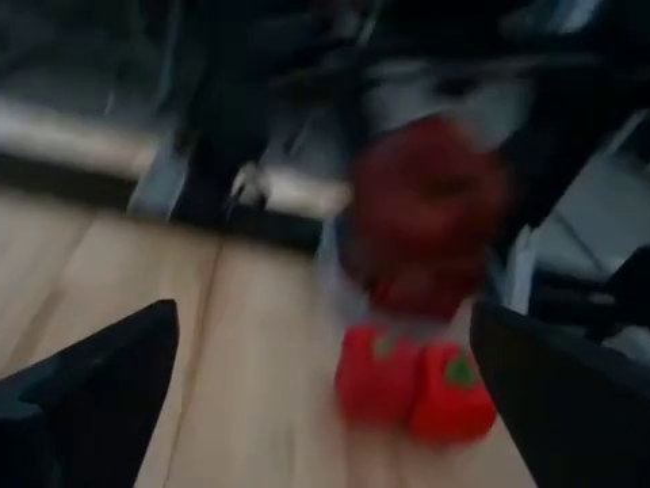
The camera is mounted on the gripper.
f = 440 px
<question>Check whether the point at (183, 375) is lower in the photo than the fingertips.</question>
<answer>yes</answer>
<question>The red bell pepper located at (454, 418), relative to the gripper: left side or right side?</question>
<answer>right</answer>
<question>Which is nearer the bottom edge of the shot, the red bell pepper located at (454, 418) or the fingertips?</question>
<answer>the red bell pepper located at (454, 418)</answer>
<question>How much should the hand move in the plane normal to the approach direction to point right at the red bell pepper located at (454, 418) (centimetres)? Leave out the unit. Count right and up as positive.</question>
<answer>[11.4, -18.3]</answer>
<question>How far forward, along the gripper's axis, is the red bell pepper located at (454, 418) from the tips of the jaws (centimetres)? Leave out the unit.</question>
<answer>17.7</answer>
